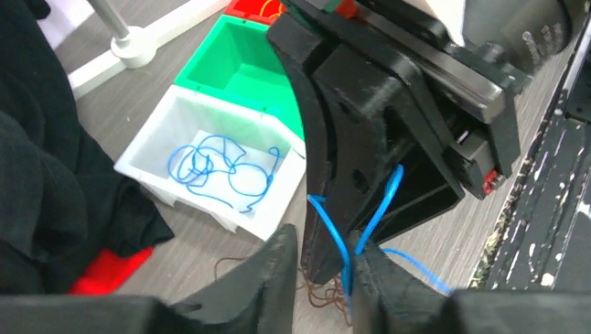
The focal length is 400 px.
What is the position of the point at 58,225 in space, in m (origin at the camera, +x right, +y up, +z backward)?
(-0.155, -0.039, -0.268)

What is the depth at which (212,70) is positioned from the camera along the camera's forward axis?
0.527 m

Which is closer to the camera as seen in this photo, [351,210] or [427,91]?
[427,91]

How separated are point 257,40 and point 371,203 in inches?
16.83

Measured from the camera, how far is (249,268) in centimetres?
9.9

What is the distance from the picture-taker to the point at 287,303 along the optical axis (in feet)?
0.387

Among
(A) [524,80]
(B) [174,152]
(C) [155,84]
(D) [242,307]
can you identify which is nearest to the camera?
(D) [242,307]

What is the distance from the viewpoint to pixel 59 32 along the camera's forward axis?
67.0cm

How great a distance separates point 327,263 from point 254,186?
32.2cm

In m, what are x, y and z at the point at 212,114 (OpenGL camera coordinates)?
(-0.097, 0.061, -0.481)

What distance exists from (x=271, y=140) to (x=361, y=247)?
0.363 metres

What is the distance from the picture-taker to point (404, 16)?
0.097m

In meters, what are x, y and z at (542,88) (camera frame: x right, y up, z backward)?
(0.319, 0.102, -0.487)

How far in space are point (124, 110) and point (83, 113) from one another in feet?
0.204

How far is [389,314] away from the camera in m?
0.062

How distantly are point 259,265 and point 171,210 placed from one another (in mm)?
417

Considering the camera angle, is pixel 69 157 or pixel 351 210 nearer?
pixel 351 210

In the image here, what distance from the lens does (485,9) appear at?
0.111m

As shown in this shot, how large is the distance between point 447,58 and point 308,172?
78 mm

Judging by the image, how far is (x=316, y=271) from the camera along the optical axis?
0.578ft

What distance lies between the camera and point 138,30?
23.93 inches

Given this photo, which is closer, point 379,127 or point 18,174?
point 379,127

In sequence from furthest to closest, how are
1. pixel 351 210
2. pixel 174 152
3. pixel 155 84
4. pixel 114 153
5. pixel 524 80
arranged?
pixel 155 84
pixel 114 153
pixel 174 152
pixel 351 210
pixel 524 80
